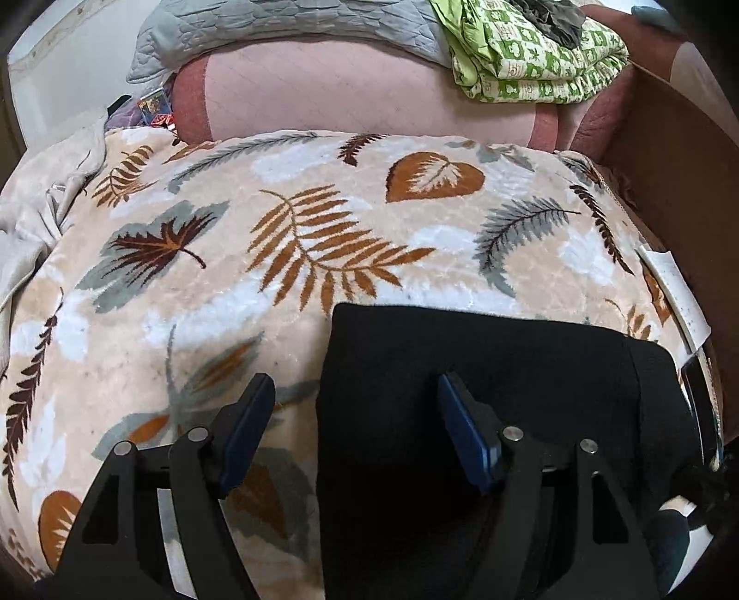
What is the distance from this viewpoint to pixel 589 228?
11.19 inches

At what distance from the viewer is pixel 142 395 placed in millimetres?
148

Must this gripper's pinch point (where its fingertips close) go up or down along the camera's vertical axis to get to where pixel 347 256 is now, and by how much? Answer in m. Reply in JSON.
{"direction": "up", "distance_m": 0.072}

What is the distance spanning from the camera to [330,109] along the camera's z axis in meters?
0.40

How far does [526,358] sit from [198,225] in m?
0.29

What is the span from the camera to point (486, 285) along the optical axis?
0.22 meters

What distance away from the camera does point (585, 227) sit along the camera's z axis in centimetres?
28.4

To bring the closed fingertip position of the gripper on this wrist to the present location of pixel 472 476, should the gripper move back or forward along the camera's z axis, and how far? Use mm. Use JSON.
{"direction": "back", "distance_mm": 63}

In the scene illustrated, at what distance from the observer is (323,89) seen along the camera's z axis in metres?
0.38

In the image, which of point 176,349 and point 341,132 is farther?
point 341,132

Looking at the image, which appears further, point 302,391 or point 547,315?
point 547,315

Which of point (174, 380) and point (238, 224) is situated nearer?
point (174, 380)

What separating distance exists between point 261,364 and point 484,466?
14.6 cm

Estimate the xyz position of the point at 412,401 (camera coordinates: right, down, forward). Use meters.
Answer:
(0.027, 0.047, 0.126)

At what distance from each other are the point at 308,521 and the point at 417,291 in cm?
17.4

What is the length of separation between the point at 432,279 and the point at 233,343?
0.16 meters

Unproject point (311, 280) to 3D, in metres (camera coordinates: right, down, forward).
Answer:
(-0.033, -0.016, 0.214)

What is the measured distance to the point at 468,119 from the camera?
0.41 metres

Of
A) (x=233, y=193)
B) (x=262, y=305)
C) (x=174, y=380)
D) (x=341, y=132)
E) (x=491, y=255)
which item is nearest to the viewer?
(x=174, y=380)

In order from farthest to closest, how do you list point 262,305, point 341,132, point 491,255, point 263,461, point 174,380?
point 341,132 → point 491,255 → point 262,305 → point 174,380 → point 263,461

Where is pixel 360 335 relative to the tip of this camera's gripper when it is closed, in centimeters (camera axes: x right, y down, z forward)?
(0.3, -1.7, 2.2)

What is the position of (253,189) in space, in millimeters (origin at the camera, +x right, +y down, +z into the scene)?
(-112, -125, 284)

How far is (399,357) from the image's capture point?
0.460 feet

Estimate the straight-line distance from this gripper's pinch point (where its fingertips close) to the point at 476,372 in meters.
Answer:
0.06

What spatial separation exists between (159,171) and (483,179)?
1.557 feet

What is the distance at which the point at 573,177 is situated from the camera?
382 mm

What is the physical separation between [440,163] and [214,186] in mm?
295
